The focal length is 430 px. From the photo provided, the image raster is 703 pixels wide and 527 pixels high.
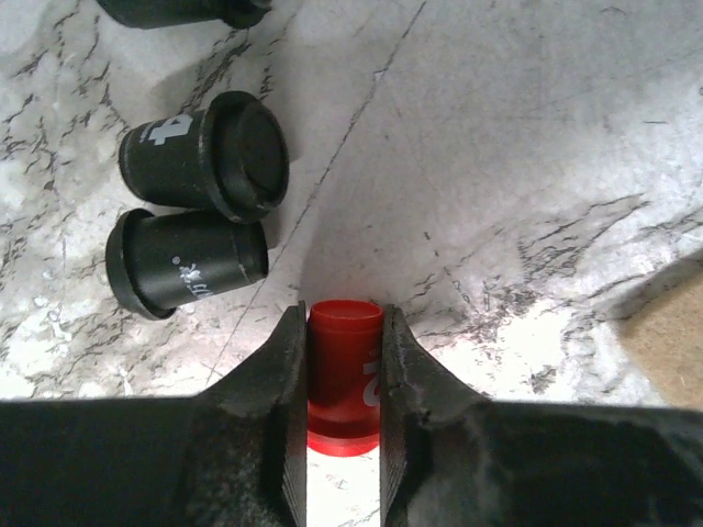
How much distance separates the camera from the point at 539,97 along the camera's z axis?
0.124m

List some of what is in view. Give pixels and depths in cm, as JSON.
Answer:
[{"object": "red capsule", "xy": [344, 362], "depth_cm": 13.0}, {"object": "marble", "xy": [352, 258], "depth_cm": 14.9}]

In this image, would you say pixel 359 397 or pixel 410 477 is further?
pixel 359 397

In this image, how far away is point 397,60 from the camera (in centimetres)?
12.7

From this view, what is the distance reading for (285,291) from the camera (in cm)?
15.7

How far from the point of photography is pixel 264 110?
123 millimetres

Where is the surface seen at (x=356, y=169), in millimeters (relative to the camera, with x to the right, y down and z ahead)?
(1, -31, 139)

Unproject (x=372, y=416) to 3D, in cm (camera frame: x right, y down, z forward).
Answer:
(0.6, 4.7, 13.5)

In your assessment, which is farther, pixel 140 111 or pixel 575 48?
pixel 140 111

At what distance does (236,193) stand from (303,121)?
0.126 feet

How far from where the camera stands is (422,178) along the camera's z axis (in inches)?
5.37

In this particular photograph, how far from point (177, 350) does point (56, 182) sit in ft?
0.253

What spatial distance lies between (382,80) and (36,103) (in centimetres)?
12.1

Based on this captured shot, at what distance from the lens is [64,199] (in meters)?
0.159

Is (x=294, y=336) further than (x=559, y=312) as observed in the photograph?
No

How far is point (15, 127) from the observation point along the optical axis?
0.153 m

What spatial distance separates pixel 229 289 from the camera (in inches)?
5.28

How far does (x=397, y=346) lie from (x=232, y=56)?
102 millimetres
